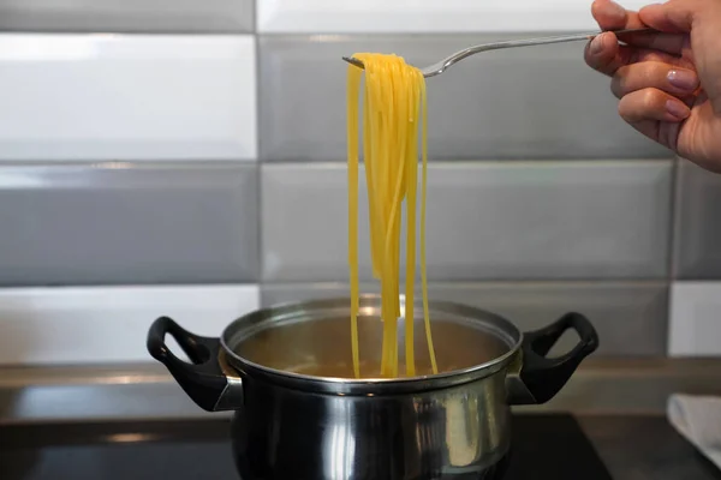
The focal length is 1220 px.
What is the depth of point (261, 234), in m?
0.973
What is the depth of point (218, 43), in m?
0.946
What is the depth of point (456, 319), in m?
0.898
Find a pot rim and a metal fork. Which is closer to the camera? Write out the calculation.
Pot rim: at (374, 383), depth: about 73.7 cm
Metal fork: at (499, 46), depth: about 82.0 cm
Depths: 73.7 < 82.0
Closer: pot rim
